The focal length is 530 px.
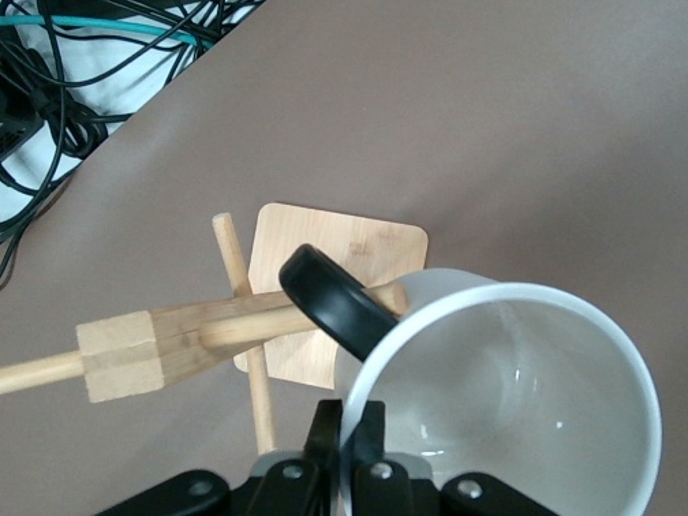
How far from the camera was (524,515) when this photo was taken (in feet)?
0.326

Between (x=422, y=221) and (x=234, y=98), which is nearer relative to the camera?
(x=422, y=221)

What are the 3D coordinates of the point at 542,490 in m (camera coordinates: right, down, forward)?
(0.070, 0.082, 0.181)

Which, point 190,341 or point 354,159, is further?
point 354,159

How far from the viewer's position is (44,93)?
1.748ft

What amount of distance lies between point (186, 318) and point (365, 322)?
0.061 meters

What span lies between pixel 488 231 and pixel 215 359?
34.6cm

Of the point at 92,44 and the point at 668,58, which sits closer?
the point at 668,58

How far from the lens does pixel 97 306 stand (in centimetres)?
54.3

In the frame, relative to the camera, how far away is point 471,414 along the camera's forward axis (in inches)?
8.99

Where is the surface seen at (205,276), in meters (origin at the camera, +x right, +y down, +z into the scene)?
(-0.134, 0.018, 0.525)

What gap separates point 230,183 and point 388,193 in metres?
0.155

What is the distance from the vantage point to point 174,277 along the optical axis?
530 millimetres

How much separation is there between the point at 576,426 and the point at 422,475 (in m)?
0.082

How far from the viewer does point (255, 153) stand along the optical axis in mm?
519

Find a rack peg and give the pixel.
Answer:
(215, 331)

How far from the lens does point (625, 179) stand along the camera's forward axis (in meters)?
0.460

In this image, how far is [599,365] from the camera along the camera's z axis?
0.165 meters
